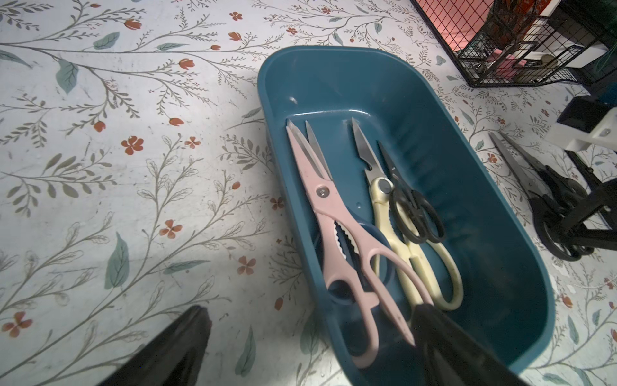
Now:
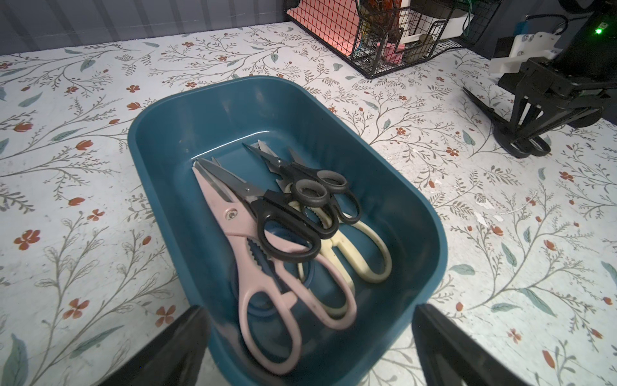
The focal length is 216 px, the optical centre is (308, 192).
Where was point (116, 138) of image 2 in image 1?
[216, 67]
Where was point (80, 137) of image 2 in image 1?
[183, 53]
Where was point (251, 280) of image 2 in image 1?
[337, 266]
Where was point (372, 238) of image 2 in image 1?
[447, 264]
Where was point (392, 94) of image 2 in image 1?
[491, 113]
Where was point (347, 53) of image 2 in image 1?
[456, 48]
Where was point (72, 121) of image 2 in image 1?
[177, 33]
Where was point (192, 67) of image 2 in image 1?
[294, 11]
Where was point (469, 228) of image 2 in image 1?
hidden
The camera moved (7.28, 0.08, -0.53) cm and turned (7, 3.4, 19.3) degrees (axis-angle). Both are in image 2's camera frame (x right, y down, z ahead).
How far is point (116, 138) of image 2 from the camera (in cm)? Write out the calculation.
Same point in image 1: (216, 67)
Lens distortion: small, but non-square pixels can throw off triangulation
Estimated depth ≈ 25.0 cm
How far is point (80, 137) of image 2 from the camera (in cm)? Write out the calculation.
Same point in image 1: (183, 53)
Lens distortion: small, but non-square pixels can throw off triangulation
Estimated depth ≈ 24.5 cm
